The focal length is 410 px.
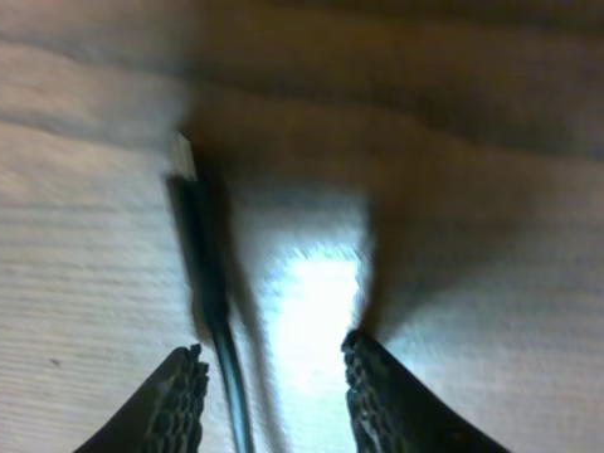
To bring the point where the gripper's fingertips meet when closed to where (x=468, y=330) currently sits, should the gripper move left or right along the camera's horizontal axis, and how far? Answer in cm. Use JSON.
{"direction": "right", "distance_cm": 4.5}

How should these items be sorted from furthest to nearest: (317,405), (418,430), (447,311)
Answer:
1. (317,405)
2. (447,311)
3. (418,430)

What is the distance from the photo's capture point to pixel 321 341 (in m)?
0.097

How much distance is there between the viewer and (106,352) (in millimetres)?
107

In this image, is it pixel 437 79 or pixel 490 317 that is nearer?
pixel 437 79

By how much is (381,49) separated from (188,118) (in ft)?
0.112

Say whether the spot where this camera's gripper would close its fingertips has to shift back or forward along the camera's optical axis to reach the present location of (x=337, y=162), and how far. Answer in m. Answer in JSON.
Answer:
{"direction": "back", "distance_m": 0.021}

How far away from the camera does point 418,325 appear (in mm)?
92

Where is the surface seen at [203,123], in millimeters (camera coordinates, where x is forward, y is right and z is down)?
(71, -18, -18)

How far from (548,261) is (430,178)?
0.094ft

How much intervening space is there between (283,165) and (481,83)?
1.33 inches

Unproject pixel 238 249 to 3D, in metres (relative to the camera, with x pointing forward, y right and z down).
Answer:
(0.085, -0.013, 0.005)

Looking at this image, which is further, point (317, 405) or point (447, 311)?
point (317, 405)

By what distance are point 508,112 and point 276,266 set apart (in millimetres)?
50

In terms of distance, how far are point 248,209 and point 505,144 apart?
0.046 metres

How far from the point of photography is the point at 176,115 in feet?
0.232

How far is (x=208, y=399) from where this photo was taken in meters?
0.114

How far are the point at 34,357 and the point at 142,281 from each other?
5.3cm

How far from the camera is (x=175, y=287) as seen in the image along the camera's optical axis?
92 mm

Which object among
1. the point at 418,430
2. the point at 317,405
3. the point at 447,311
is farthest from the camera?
the point at 317,405

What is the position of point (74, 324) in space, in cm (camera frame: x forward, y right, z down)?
(10.2, -6.0, 2.6)

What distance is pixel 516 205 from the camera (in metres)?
0.075

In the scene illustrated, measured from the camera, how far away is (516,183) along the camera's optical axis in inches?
2.88

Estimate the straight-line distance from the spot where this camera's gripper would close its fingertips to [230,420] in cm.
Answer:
3.4

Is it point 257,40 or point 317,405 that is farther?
point 317,405

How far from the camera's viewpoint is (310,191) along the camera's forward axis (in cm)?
7.7

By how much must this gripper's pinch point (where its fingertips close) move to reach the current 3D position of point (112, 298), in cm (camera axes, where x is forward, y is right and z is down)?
(0.1, -3.6, -1.7)
